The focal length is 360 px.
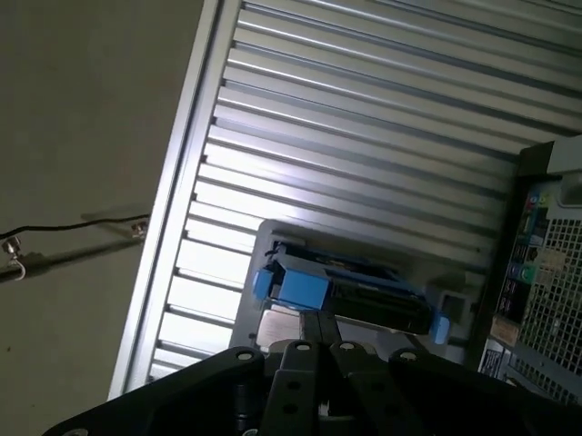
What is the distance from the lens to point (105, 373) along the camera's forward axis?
4.027 ft

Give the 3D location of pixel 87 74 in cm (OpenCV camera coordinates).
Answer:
(-67.6, -49.2, 117.8)

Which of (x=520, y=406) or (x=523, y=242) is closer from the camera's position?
(x=520, y=406)

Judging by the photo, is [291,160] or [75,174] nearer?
[291,160]

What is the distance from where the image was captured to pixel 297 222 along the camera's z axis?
36.7cm

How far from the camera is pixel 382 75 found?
360 millimetres

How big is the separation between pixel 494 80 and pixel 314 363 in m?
0.369

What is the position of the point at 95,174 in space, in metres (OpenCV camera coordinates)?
(-0.653, -0.158, 1.190)

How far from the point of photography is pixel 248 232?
367mm

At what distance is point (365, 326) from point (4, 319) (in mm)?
1471

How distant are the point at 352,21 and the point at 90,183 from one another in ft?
3.654

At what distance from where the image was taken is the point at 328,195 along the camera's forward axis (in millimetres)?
366

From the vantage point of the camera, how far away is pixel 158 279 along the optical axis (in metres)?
0.370

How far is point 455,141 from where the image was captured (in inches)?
14.27

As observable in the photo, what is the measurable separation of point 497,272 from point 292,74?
11.24 inches

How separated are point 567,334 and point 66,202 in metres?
1.350

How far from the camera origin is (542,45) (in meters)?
0.357

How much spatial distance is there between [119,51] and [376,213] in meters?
1.177

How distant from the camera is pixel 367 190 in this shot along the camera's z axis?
36.5 cm

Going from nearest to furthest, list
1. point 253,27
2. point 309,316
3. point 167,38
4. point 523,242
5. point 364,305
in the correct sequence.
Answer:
1. point 309,316
2. point 364,305
3. point 523,242
4. point 253,27
5. point 167,38

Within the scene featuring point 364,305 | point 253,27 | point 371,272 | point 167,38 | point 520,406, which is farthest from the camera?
point 167,38

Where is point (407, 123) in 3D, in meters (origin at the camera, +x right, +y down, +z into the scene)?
(0.117, -0.100, 0.362)

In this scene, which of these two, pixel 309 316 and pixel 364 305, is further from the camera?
pixel 364 305
